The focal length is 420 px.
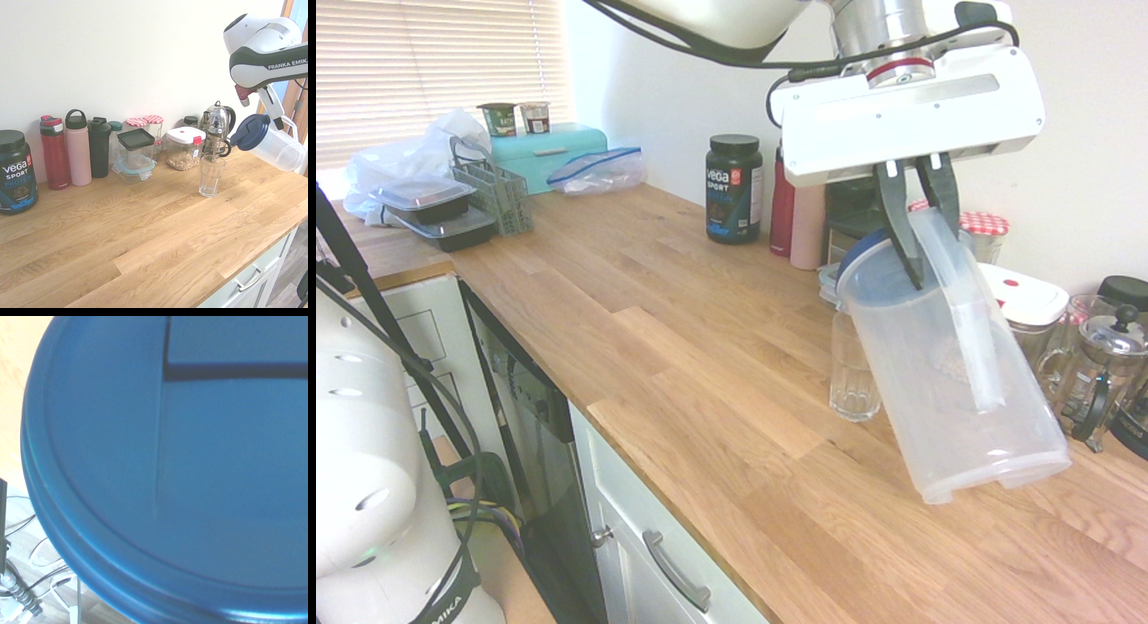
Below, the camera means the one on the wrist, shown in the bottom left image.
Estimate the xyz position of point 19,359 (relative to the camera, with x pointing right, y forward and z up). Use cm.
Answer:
(-11.1, 34.1, 9.1)

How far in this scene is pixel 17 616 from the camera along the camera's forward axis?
1.849 metres

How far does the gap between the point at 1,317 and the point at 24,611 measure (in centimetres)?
175.3

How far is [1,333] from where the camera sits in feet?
1.068

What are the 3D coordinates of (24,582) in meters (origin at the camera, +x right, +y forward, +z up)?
(-0.552, 1.783, -0.478)

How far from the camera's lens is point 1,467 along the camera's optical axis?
397 millimetres

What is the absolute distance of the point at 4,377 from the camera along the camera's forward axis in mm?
347

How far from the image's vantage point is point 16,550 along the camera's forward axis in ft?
5.469

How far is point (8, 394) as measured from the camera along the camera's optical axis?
14.04 inches

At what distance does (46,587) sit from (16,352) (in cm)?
165.2

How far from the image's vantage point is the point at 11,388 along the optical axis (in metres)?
0.354

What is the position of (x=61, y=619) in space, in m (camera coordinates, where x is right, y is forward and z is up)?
(-0.434, 1.985, -0.705)

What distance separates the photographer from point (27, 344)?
0.335m

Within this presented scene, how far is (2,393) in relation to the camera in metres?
0.355
